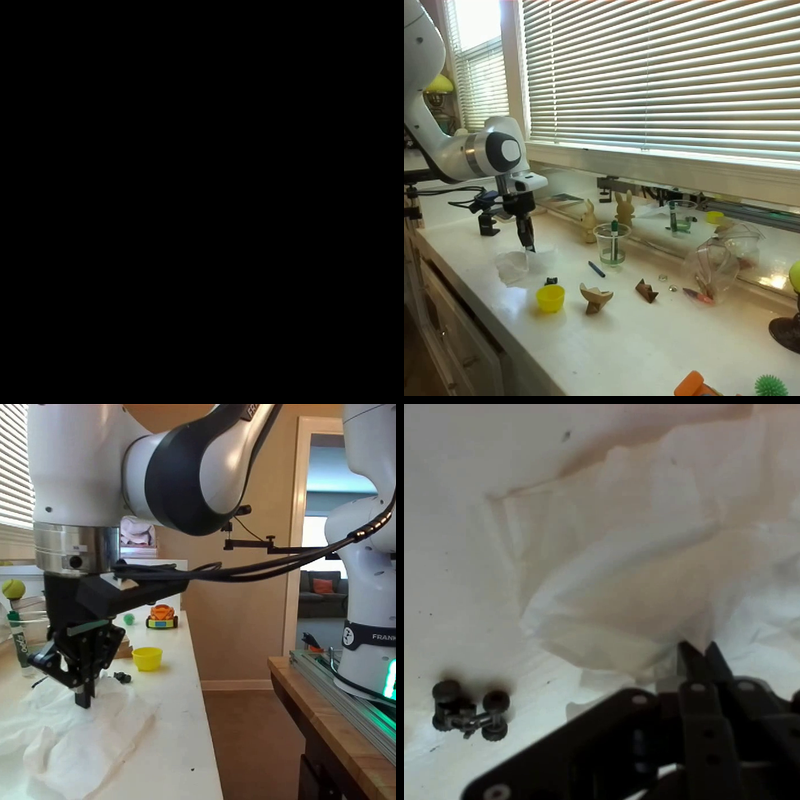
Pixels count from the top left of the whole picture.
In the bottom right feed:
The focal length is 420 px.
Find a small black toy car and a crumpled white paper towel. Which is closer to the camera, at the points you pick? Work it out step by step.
Small black toy car: at (470, 711), depth ~ 21.5 cm
Crumpled white paper towel: at (622, 587), depth ~ 17.0 cm
Comparison: 17.0 < 21.5
Closer to the camera: crumpled white paper towel
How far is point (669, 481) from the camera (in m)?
0.16
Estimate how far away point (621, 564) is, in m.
0.17
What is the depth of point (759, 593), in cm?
16.5
